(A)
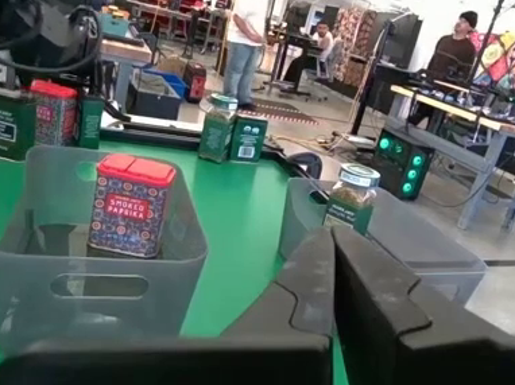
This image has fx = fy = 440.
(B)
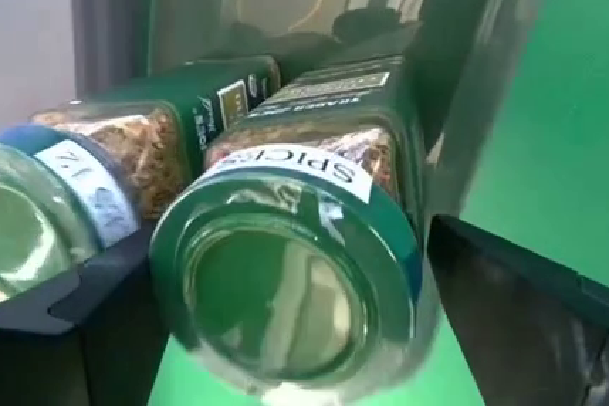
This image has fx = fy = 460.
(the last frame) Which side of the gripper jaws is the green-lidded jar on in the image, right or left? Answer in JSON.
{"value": "left"}
